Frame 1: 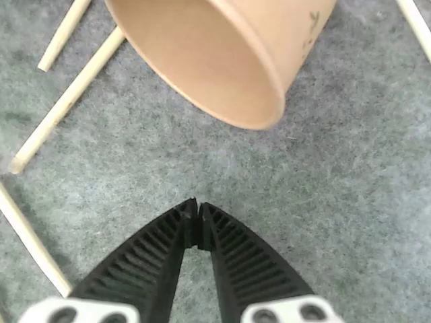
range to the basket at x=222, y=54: 13 centimetres.
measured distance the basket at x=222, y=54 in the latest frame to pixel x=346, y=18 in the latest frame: 7 centimetres.
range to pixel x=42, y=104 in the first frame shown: 14 centimetres.
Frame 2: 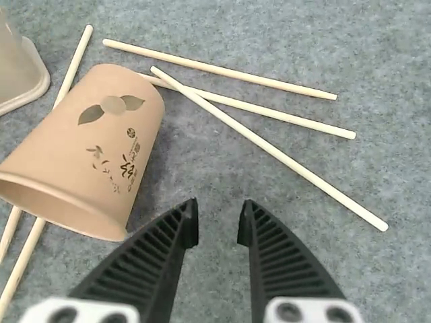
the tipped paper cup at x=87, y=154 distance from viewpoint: 15 centimetres.
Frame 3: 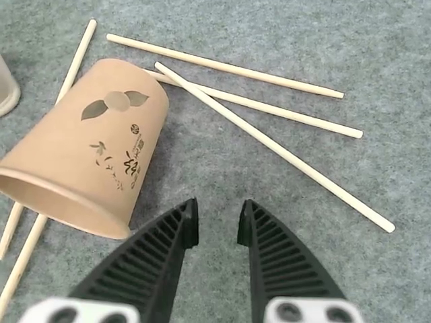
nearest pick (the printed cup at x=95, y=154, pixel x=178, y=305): The printed cup at x=95, y=154.
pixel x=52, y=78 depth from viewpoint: 24 centimetres.
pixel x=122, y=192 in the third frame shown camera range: 15 centimetres.
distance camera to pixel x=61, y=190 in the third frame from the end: 14 centimetres.
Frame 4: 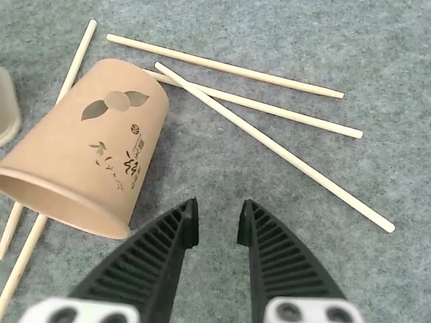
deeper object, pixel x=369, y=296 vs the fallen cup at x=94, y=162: Pixel x=369, y=296.
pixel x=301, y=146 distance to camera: 21 centimetres.
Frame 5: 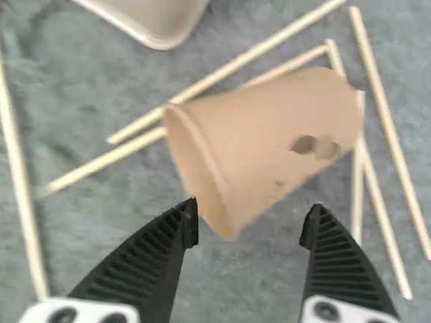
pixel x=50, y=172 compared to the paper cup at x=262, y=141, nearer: The paper cup at x=262, y=141.
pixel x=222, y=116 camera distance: 13 centimetres.
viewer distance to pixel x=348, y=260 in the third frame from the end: 18 centimetres.
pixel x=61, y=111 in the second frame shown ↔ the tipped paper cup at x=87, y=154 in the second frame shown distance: 3 centimetres.
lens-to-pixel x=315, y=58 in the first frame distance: 15 centimetres.
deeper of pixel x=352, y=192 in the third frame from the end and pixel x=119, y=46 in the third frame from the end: Pixel x=119, y=46 in the third frame from the end.
